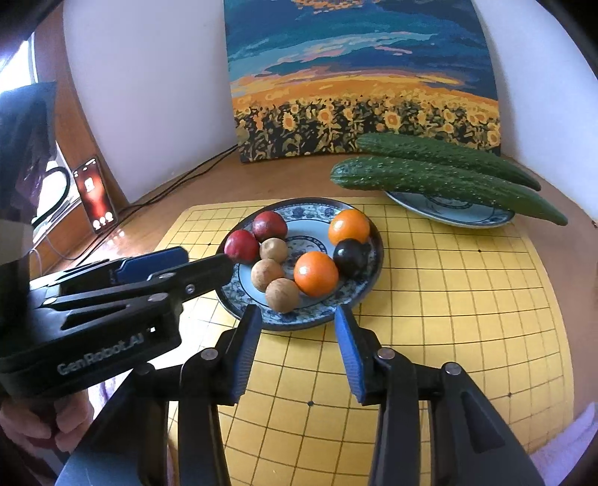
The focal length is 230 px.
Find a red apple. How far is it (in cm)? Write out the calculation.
Position in the image: (268, 223)
Endpoints: (252, 227), (286, 224)
Span in the image = √((286 − 252)² + (227 − 224)²) = 34 px
Physical span ≈ 3.1 cm
Distance = focal length × physical span ÷ span in the image = 230 × 3.1 ÷ 34 = 21.0 cm
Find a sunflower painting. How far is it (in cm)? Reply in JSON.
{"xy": [320, 73], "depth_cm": 29.1}
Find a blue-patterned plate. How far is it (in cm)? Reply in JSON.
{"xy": [308, 217], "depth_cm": 23.6}
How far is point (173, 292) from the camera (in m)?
0.086
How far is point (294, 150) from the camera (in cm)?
36.7
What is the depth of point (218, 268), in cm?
11.0
